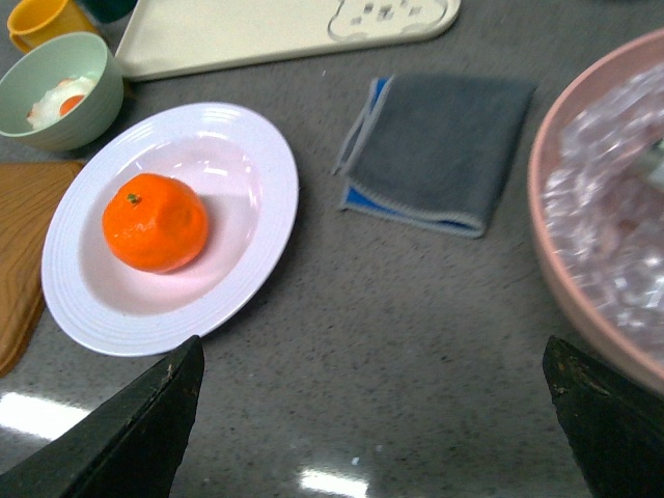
Of the two upright gridlines in a rule-of-thirds overlay, which one, right or left, is more distant from the wooden board seen at column 33, row 187?
1: left 2: right
2: right
After a top-bottom mirror of this image, would the part of the wooden board seen at column 33, row 187 sit in the right or left half?
1: left 2: right
1: left
